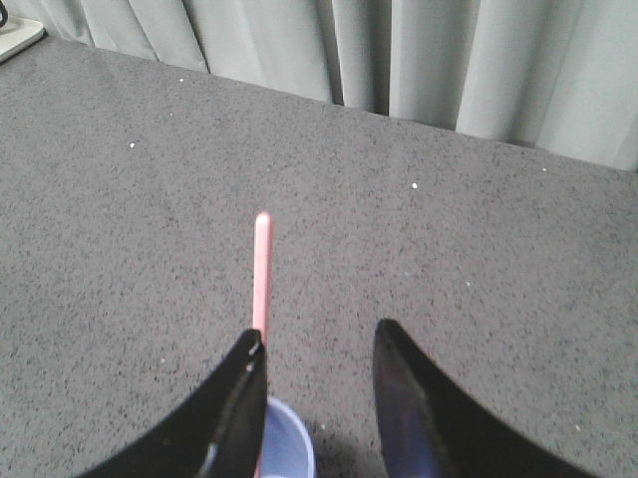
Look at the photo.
Q1. the depth at the surface at (483, 153), in centimetres?
A1. 53.2 cm, roughly.

Q2. What is the direct line distance between the surface at (526, 68) and the surface at (542, 102), in centimetres?
A2. I'd say 4.7 cm.

Q3. Can you tell how far the surface at (542, 102) is from the camera, in centimetres?
A3. The depth is 52.6 cm.

Q4. Give the depth of the surface at (567, 300) relative to the camera. Measure in centimetres.
A4. Roughly 40.4 cm from the viewpoint.

Q5. The surface at (526, 68) and the surface at (302, 111): how much farther off is the second one, in centimetres?
A5. Roughly 12.0 cm.

Q6. How far from the camera would you say the surface at (50, 158) is, in centimetres?
A6. Somewhere near 60.7 cm.

Q7. What's the z-distance of the surface at (612, 61) from the camera, in centimetres?
A7. It's 44.1 cm away.

